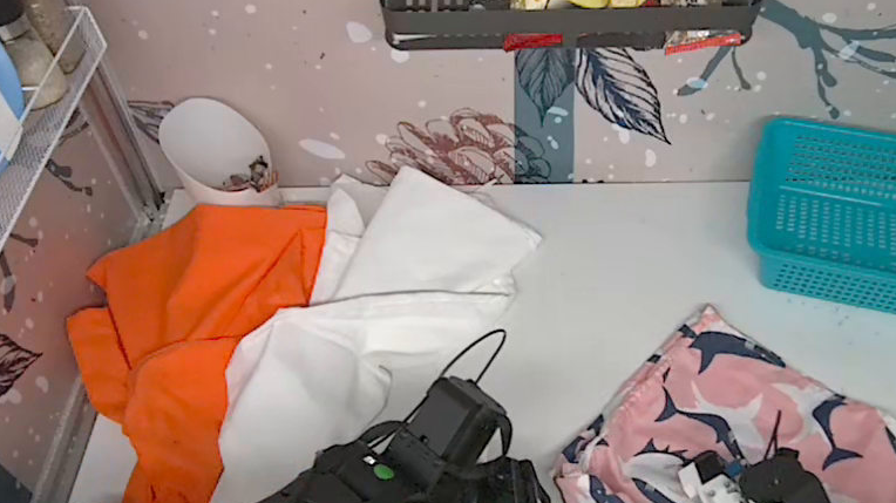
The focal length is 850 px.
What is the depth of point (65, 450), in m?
1.04
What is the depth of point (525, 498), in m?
0.77
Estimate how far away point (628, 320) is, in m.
1.08
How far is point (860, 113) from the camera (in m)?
1.22
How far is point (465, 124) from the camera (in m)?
1.22
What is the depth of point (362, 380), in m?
1.03
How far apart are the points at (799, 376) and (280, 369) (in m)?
0.61
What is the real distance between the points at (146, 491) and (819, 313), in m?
0.83
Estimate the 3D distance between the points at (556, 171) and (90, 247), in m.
0.66
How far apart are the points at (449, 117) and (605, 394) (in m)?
0.45
